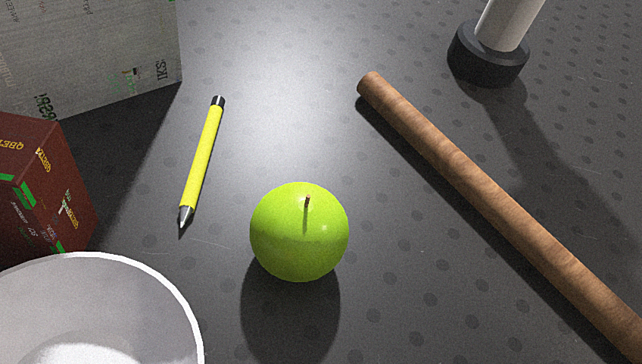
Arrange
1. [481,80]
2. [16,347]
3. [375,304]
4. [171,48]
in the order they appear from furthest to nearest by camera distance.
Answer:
1. [481,80]
2. [171,48]
3. [375,304]
4. [16,347]

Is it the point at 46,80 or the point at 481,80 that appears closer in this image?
the point at 46,80

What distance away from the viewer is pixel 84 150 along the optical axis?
329 millimetres

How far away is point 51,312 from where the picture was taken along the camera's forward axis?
0.247m

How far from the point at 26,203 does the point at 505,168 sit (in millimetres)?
351

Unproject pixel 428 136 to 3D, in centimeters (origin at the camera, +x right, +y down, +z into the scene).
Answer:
(8.8, -3.7, 36.6)

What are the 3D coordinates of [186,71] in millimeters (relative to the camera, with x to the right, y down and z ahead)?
(-119, -98, 398)

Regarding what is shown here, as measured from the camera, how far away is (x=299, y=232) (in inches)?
10.02

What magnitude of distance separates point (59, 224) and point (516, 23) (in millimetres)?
404

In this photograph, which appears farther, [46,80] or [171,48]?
[171,48]

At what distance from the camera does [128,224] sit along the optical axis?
299mm

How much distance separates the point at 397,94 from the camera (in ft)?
1.274

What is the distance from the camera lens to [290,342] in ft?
0.888

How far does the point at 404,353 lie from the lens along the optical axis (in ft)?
0.914

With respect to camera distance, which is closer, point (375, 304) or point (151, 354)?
point (151, 354)

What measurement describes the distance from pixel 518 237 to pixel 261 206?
0.623 feet

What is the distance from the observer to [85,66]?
1.058 ft

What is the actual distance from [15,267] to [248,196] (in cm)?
14.7

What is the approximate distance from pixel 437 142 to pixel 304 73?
0.145m

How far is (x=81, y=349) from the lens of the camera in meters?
0.245

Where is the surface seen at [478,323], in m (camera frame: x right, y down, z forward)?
(0.105, 0.094, 0.299)

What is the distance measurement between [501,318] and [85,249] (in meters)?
0.277

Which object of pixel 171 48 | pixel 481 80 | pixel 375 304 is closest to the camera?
pixel 375 304
